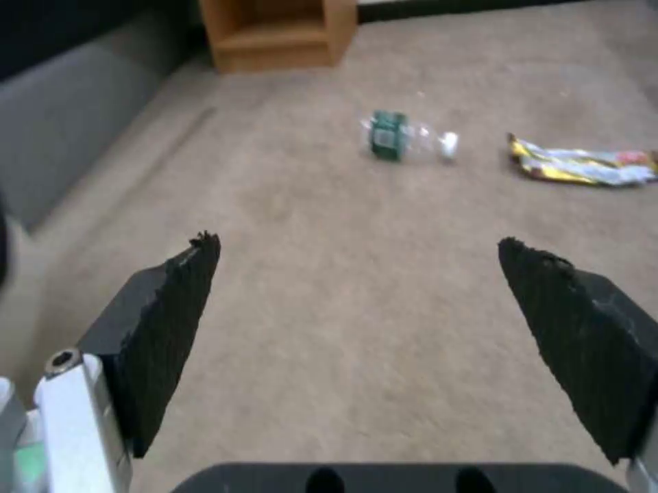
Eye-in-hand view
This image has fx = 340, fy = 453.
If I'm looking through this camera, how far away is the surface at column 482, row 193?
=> 51.6 cm
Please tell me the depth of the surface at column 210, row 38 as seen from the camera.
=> 101.1 cm
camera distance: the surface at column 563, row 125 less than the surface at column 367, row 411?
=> no
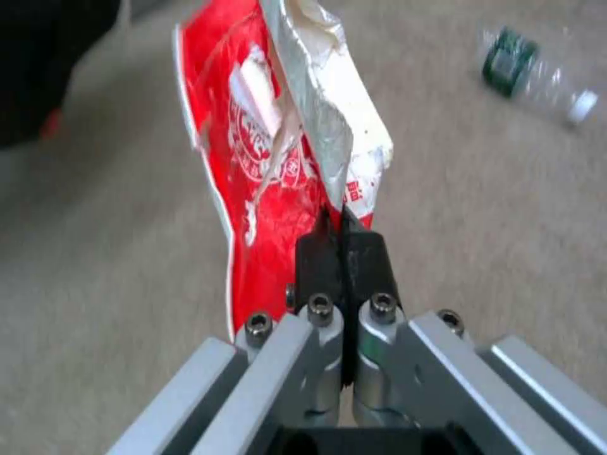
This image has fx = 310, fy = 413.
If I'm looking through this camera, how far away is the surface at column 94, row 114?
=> 44.7 cm
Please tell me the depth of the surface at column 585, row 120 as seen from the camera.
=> 41.8 cm
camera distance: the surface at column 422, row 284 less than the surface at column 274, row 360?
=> no
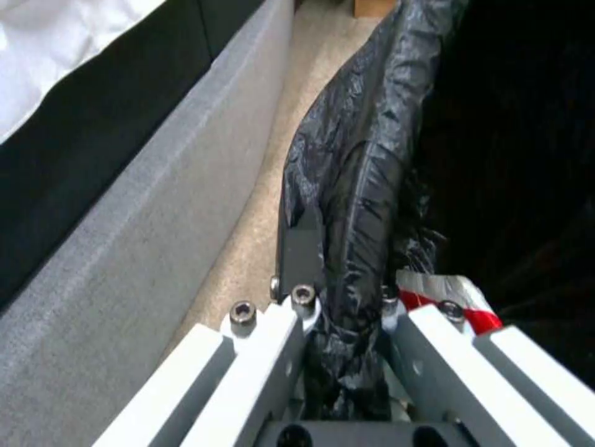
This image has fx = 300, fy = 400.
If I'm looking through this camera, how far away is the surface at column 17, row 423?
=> 23.3 cm
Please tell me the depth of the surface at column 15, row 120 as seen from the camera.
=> 19.0 cm
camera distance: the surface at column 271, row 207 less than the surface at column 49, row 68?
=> no
